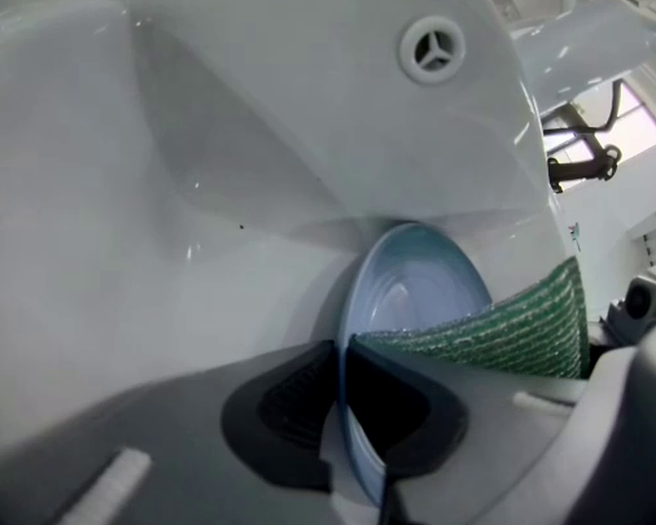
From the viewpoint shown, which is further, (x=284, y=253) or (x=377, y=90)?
(x=284, y=253)

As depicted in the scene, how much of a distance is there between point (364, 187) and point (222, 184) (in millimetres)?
74

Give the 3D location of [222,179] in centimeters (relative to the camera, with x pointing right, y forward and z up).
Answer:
(-4.4, 7.1, 3.4)

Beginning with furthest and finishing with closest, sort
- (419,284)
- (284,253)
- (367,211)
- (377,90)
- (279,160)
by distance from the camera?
(419,284) → (367,211) → (284,253) → (279,160) → (377,90)

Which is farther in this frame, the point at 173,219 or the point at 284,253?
the point at 284,253

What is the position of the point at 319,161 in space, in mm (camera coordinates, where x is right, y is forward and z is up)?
(-4, 83, 47)

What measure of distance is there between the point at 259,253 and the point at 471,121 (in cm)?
12.6

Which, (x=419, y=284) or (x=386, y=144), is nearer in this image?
(x=386, y=144)

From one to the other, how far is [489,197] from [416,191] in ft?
0.284

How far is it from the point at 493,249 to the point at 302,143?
11.17 inches

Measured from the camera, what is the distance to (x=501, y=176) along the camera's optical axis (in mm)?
111

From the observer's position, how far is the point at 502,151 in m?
0.087

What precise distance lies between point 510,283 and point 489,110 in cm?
23.9

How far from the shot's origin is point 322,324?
11.7 centimetres

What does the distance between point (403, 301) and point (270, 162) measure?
13.2 cm

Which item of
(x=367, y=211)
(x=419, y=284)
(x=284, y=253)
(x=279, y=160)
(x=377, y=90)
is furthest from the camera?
(x=419, y=284)

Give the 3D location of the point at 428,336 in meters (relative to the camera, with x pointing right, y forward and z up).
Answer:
(0.053, 0.094, -0.040)

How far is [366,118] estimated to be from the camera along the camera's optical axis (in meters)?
0.066

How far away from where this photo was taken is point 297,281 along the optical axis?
106mm

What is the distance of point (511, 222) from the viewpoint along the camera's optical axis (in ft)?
0.627

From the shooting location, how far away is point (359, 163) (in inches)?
3.49

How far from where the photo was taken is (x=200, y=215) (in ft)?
0.240

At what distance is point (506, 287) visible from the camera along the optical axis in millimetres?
206
